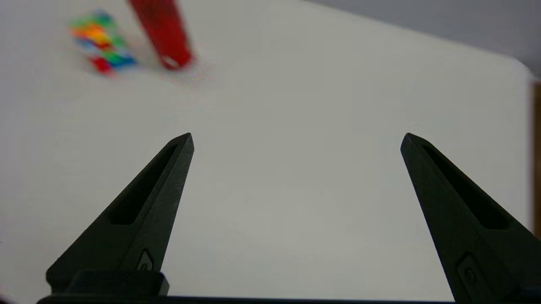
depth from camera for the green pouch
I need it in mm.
There isn't a green pouch in this view.
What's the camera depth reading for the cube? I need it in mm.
It's roughly 351 millimeters from the lens.
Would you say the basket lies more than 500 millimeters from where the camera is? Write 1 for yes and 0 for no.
I can't see the basket here.
